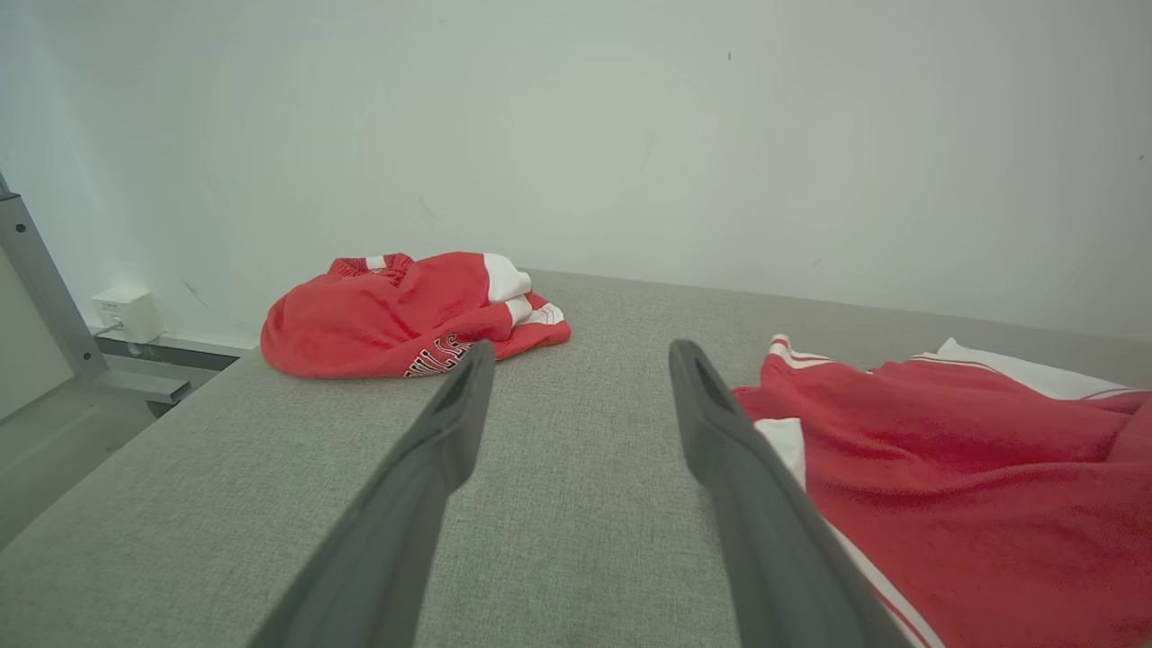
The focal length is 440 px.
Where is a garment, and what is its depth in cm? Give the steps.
Position in the image: (390, 316)
Endpoints: (266, 319), (560, 310)
Apparent span = √((560 − 266)² + (319 − 310)²) = 294 px
Real span ≈ 23.6 cm
Distance from the camera = focal length × real span ÷ apparent span = 440 × 23.6 ÷ 294 = 35.3 cm
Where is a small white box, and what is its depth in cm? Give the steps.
Position in the image: (126, 307)
Endpoints: (118, 288), (140, 342)
Apparent span = √((140 − 118)² + (342 − 288)²) = 58 px
Real span ≈ 10.4 cm
Distance from the camera = focal length × real span ÷ apparent span = 440 × 10.4 ÷ 58 = 78.9 cm
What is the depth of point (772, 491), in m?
0.07
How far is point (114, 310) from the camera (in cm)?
74.2
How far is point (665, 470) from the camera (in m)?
0.25
